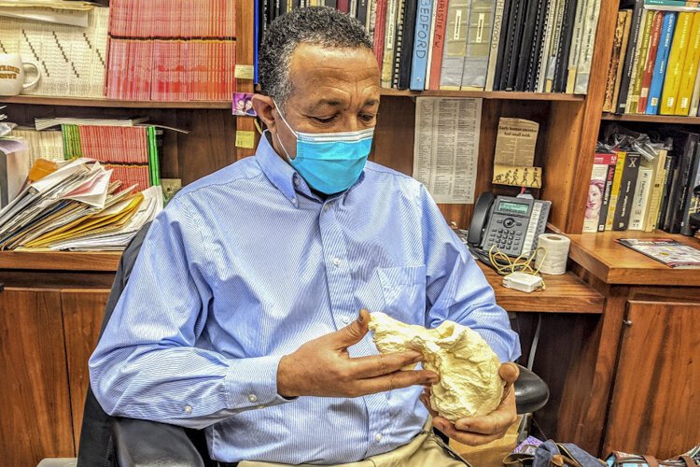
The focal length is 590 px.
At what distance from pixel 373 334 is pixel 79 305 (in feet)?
3.49

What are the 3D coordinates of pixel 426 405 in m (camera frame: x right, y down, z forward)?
(0.14, 0.31, 1.08)

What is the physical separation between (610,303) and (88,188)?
4.99 ft

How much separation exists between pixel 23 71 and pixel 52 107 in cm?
19

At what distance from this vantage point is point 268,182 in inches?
49.3

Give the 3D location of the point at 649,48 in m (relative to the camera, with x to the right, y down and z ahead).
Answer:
(0.92, -0.57, 1.82)

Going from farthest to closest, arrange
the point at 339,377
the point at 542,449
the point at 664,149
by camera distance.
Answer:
the point at 664,149 > the point at 542,449 > the point at 339,377

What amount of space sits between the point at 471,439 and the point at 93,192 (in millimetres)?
1242

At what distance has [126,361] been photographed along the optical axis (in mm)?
1034

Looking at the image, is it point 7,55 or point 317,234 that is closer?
point 317,234

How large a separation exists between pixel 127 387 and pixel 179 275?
0.22 m

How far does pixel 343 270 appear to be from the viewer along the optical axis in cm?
122

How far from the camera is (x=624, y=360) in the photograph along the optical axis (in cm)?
169

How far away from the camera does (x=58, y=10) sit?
1.75 meters

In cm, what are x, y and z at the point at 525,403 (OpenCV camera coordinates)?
(34, 33, 114)

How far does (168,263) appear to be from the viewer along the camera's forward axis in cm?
111

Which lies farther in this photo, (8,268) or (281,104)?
(8,268)

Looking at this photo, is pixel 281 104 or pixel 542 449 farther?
pixel 542 449

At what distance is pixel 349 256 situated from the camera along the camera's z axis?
1.25 m

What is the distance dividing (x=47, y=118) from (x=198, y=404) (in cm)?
138

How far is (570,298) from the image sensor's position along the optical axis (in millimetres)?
1673

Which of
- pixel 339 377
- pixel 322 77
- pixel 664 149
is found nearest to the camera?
pixel 339 377

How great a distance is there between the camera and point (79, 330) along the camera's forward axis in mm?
1687
